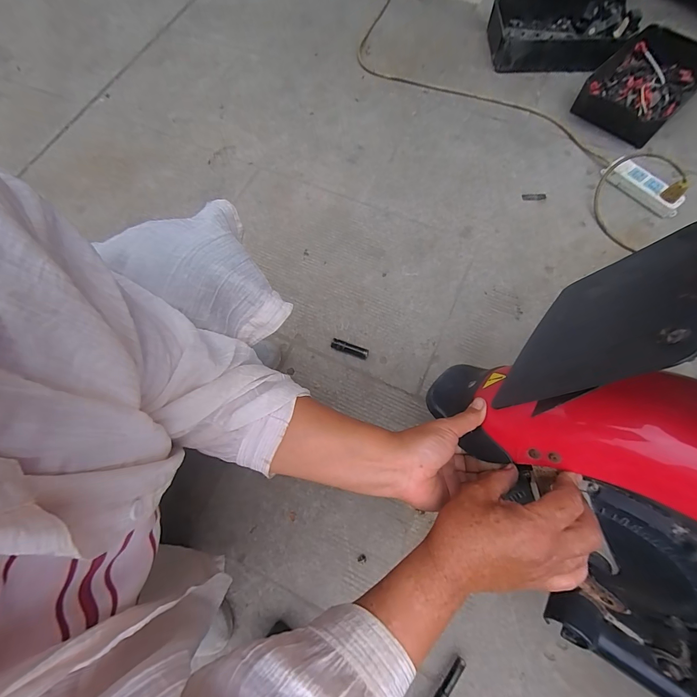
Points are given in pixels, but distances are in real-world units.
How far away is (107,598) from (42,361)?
179 millimetres

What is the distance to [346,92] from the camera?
0.97 metres

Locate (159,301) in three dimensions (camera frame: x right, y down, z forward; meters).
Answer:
(-0.153, -0.038, 0.268)

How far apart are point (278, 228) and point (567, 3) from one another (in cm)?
131.8

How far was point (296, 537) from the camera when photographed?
0.58 meters

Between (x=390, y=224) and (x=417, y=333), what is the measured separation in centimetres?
29.0

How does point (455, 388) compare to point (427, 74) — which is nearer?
point (455, 388)

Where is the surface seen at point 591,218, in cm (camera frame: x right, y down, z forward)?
(58.5, -31.3, 79.8)

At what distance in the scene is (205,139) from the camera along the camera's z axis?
3.031 ft

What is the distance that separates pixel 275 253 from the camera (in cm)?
78.5

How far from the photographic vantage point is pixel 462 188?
83.5cm

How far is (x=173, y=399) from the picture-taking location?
0.844 feet

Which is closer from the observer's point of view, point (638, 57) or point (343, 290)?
point (343, 290)

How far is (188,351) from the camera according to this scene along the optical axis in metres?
0.26

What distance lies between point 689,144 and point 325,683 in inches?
53.86

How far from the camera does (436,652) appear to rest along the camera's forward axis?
52.7cm

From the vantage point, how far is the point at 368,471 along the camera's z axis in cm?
30.1

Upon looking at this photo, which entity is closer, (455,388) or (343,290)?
(455,388)

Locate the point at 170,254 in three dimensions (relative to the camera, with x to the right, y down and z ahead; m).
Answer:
(-0.146, -0.077, 0.271)

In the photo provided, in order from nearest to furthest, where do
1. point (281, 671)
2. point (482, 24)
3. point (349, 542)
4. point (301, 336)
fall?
point (281, 671)
point (349, 542)
point (301, 336)
point (482, 24)

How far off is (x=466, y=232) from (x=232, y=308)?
2.170 feet

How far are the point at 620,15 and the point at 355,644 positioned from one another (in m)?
1.64

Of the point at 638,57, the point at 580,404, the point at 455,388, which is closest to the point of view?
the point at 580,404
